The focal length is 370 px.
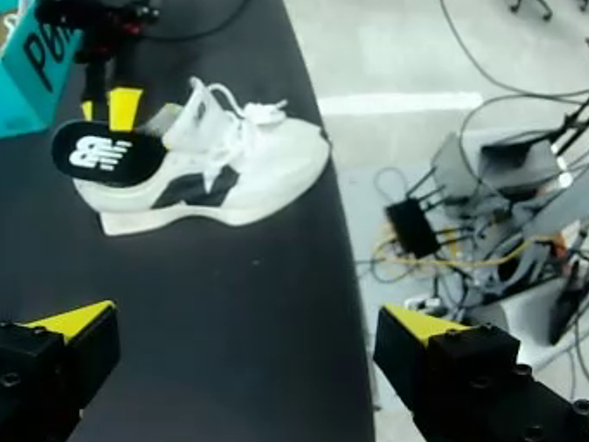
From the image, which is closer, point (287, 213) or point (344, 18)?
point (287, 213)

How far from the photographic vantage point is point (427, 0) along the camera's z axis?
1.908 meters

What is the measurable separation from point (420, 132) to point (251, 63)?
1.115 meters

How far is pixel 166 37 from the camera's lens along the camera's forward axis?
0.538 metres

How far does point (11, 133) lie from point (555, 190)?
4.126ft

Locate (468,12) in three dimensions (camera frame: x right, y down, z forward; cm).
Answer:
(120.0, -129.7, 191.5)

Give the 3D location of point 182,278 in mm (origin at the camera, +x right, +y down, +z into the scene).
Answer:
(-123, 67, 389)

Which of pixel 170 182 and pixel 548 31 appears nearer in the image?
pixel 170 182

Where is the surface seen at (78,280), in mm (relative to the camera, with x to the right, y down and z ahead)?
(-249, 78, 372)

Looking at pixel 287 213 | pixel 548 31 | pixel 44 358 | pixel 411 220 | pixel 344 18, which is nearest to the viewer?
pixel 44 358

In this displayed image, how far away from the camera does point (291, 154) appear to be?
15.58 inches

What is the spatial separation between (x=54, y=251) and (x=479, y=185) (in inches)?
40.90

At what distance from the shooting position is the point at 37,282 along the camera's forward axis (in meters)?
0.362

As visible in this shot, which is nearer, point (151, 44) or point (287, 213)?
point (287, 213)

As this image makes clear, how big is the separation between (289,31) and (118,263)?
458 millimetres

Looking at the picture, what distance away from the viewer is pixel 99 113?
0.316 metres

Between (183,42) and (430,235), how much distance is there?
3.014ft

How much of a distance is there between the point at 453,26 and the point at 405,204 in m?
1.386

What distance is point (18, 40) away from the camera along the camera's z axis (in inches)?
13.04

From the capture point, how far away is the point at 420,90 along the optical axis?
1559 mm

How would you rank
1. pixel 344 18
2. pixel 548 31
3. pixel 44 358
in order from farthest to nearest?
pixel 548 31 > pixel 344 18 > pixel 44 358

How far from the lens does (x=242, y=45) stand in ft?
1.772

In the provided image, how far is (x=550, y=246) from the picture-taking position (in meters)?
0.921
